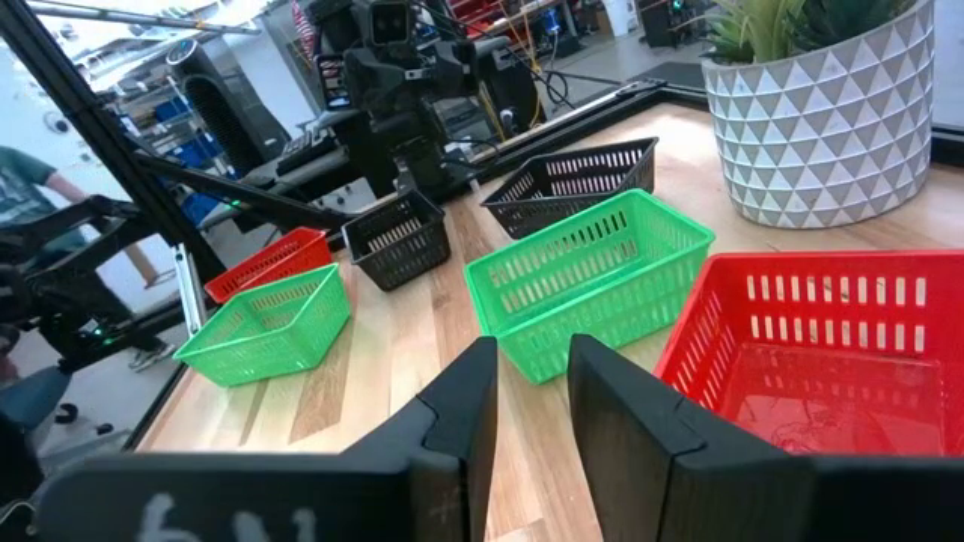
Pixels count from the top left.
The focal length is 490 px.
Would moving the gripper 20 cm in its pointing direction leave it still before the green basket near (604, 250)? Yes.
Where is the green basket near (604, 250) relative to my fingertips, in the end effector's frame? Right by 8.7 cm / down by 7.3 cm / forward by 30.2 cm.
